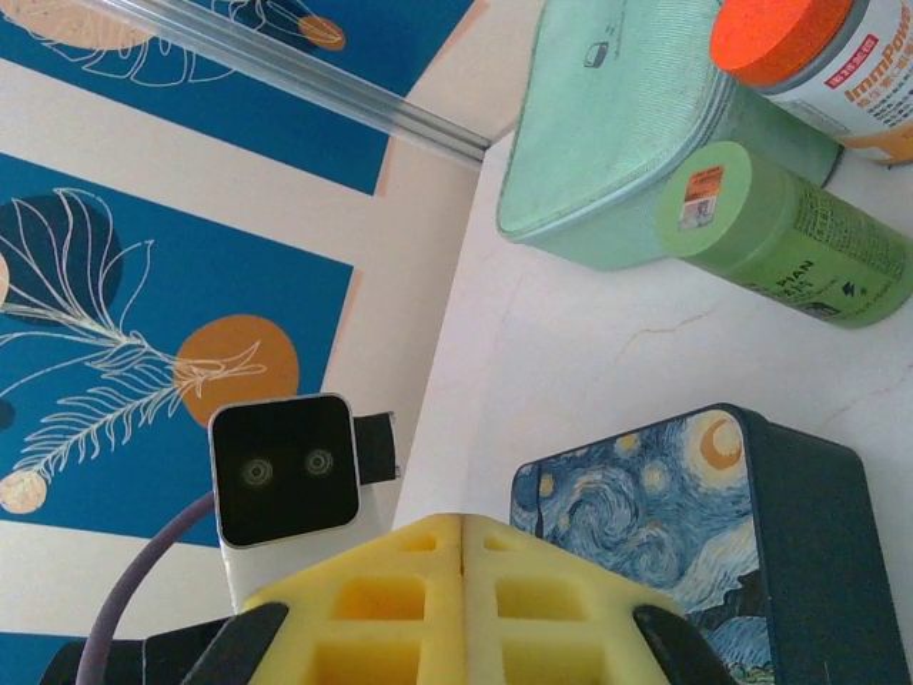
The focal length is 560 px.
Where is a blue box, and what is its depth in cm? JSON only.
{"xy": [686, 528], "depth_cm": 22.7}
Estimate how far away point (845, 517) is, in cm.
22.3
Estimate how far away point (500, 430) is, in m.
0.55
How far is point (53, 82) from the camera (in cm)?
67.6
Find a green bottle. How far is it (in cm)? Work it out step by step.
Position in the image: (785, 236)
Opposite edges: (764, 294), (813, 185)
Span in pixels = √((813 - 764)² + (294 - 185)²) = 120 px
True span ≈ 4.6 cm
Depth = focal length × true span / span in pixels = 560 × 4.6 / 120 = 21.5 cm
